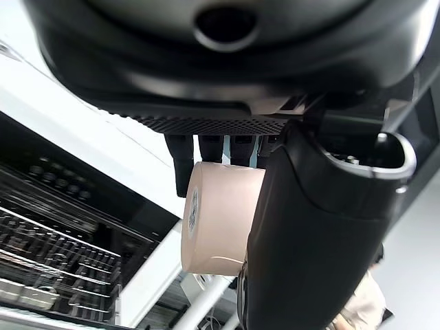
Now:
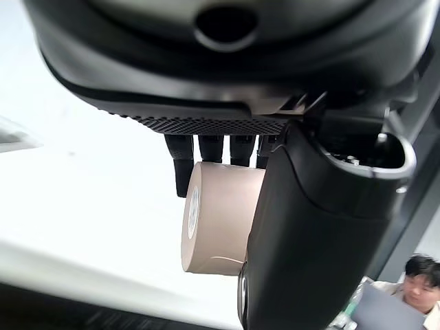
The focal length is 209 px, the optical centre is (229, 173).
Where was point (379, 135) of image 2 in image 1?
on the gripper
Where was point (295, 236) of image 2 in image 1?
on the gripper
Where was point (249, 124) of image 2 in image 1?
on the gripper
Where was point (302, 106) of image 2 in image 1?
on the gripper
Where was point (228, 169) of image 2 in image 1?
moved
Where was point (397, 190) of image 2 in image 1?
on the gripper
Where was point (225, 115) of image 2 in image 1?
on the gripper
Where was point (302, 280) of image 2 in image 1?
on the gripper
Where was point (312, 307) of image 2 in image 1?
on the gripper
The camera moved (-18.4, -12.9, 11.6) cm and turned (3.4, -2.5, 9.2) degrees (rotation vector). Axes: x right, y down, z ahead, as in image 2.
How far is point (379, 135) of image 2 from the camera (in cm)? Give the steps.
Same point in image 1: it moves with the camera, so can't triangulate
Depth by eye ≈ 6.1 cm
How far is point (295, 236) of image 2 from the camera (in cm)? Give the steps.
Same point in image 1: it moves with the camera, so can't triangulate
Depth by eye ≈ 6.3 cm
